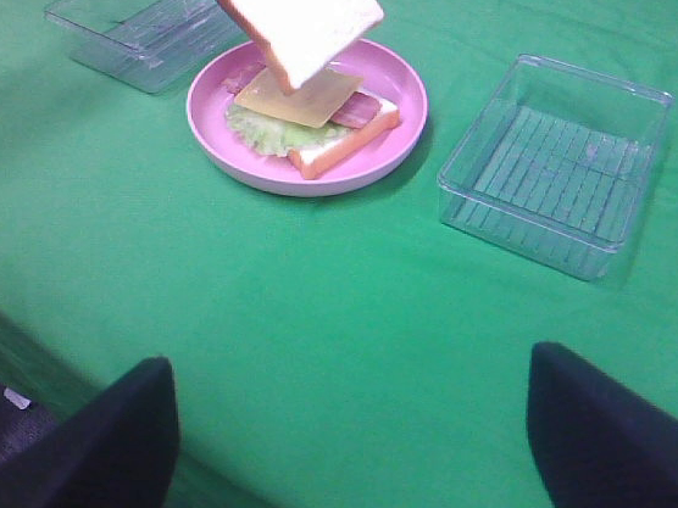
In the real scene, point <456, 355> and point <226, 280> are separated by 16.7 cm, point to point.
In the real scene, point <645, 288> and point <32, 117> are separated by 52.2 cm, point to point.
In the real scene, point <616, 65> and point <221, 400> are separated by 50.3 cm, point to point.
